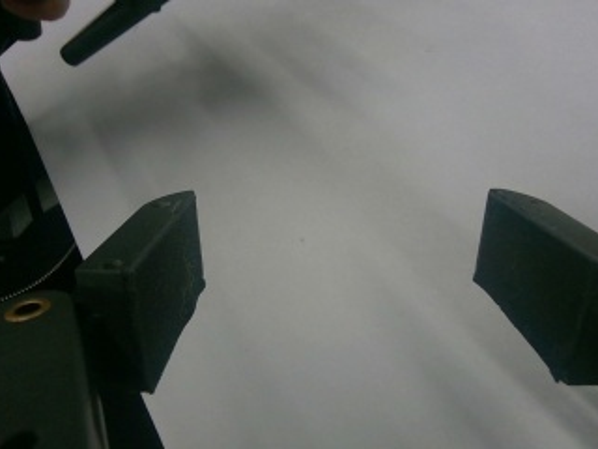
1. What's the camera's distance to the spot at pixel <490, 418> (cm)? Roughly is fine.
14
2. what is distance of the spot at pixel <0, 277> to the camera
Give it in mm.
318
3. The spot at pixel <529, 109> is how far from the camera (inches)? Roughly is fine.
8
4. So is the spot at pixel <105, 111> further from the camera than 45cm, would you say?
no
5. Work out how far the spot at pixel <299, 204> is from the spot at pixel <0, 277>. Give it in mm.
256
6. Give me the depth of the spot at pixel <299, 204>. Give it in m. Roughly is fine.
0.22
